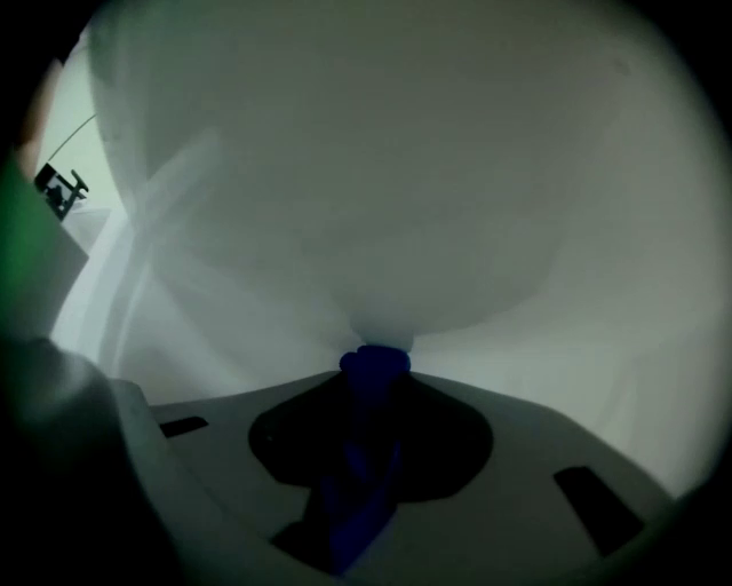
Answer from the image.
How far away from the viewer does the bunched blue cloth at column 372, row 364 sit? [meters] Roughly 0.097 meters from the viewpoint.
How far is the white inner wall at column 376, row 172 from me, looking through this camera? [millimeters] Around 61 millimeters.
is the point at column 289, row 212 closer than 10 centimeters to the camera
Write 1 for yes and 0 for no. 1
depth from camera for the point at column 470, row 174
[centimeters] Depth: 5.5 centimeters.
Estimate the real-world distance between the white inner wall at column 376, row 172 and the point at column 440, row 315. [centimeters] Roughly 7.1 centimeters.
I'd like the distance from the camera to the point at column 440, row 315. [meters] It's roughly 0.082 meters from the lens.
